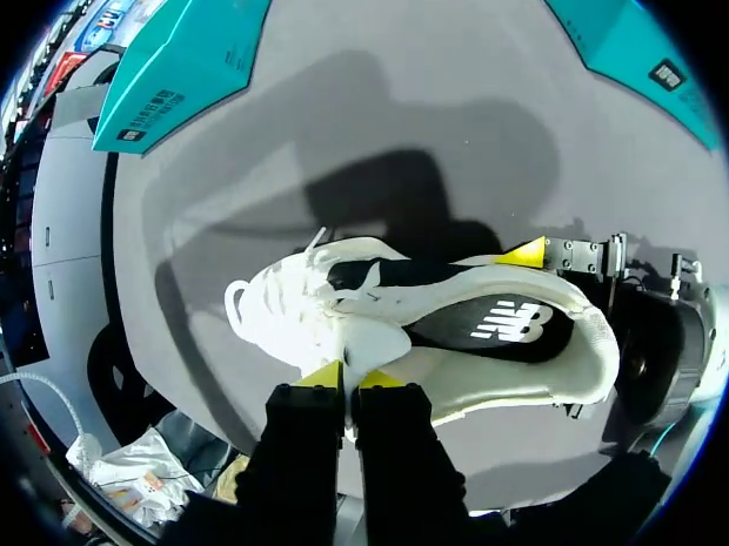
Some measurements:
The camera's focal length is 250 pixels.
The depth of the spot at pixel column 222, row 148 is 10.0 inches.
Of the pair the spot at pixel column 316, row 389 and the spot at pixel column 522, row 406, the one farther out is the spot at pixel column 522, row 406.
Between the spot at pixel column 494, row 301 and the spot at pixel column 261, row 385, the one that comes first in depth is the spot at pixel column 494, row 301.
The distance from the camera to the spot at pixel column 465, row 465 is 8.7 inches.
